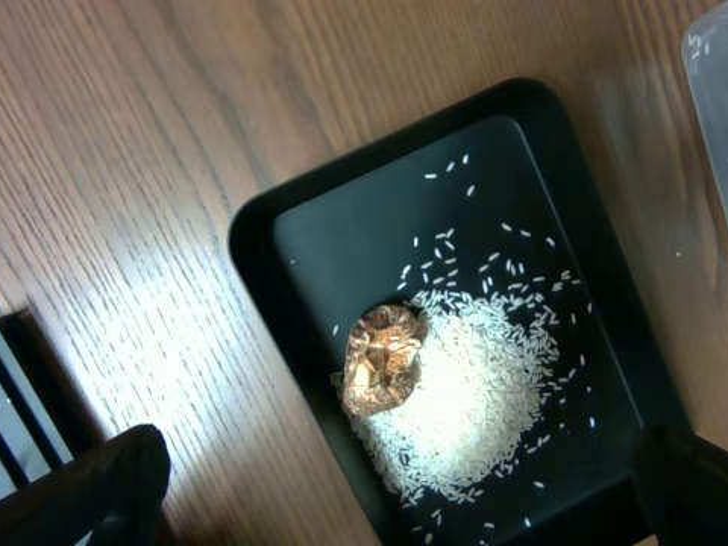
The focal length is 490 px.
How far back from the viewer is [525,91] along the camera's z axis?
0.838 feet

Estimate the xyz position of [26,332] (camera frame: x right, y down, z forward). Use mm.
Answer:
(-189, 34, 290)

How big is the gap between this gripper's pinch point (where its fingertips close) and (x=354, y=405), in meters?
0.187

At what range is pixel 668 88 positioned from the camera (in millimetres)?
289

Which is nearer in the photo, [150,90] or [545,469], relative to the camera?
[150,90]

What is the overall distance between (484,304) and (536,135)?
0.337ft

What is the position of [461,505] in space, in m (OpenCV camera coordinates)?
(0.062, 0.148, 0.308)

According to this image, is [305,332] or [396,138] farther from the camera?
[305,332]

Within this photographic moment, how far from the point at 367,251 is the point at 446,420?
0.116 metres

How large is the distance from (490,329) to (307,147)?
0.153 m

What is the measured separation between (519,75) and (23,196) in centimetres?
28.9

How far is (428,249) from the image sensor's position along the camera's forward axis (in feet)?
0.951

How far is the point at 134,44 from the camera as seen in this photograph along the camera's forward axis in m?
0.276

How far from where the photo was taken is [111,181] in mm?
283

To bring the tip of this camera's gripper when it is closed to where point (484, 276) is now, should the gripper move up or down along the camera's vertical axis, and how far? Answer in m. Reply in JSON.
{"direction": "up", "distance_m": 0.032}

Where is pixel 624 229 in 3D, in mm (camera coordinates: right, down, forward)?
(163, -27, 296)

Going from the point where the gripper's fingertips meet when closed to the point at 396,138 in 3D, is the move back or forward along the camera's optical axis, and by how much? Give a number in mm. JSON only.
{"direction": "forward", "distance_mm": 162}

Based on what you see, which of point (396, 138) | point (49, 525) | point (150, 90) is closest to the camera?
point (49, 525)

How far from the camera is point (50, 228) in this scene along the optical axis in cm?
28.5

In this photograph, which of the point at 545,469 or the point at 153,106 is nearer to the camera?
the point at 153,106

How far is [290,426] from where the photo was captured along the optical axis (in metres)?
0.302

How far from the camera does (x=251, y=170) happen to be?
28.5 cm

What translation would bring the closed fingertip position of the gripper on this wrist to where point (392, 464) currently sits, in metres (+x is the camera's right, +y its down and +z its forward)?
(0.011, 0.085, 0.208)

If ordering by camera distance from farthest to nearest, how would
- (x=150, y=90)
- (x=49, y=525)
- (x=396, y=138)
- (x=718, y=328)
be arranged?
(x=718, y=328) > (x=150, y=90) > (x=396, y=138) > (x=49, y=525)

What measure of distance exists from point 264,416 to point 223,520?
0.233 ft

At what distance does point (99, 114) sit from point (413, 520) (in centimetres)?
30.2

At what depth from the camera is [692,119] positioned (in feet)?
0.957
